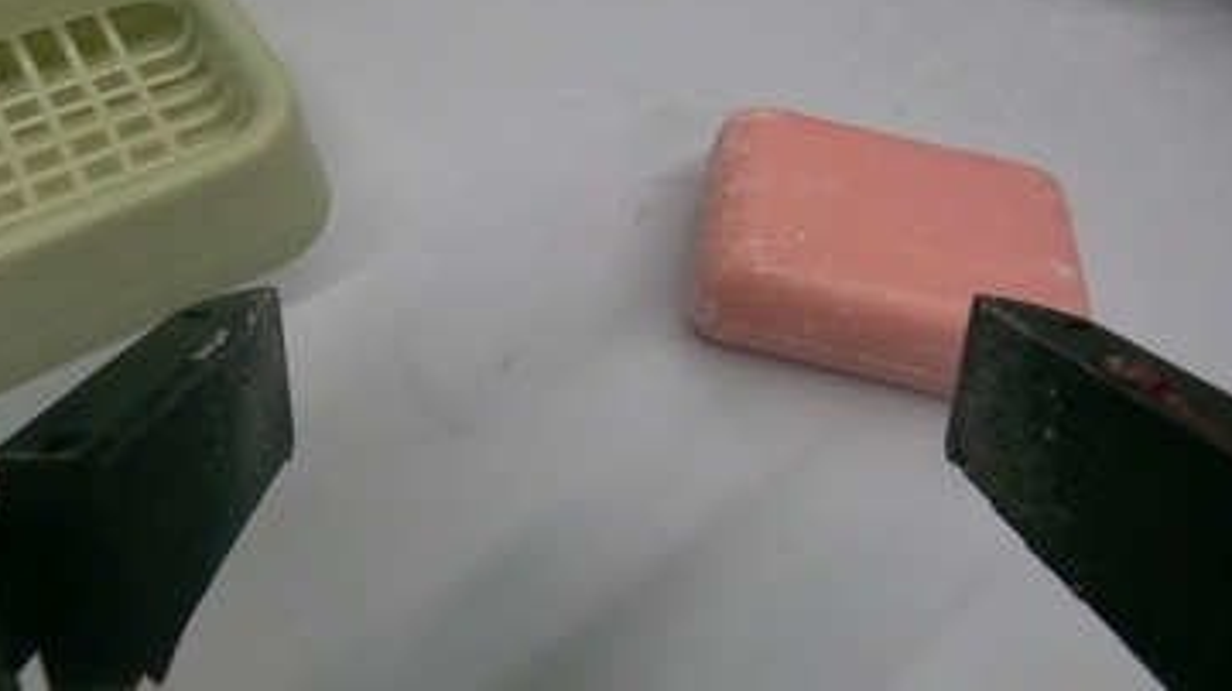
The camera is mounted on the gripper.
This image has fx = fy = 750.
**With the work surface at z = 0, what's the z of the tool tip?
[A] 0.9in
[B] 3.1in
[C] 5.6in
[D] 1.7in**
[D]

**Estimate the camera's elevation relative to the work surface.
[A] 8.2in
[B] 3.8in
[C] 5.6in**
[C]

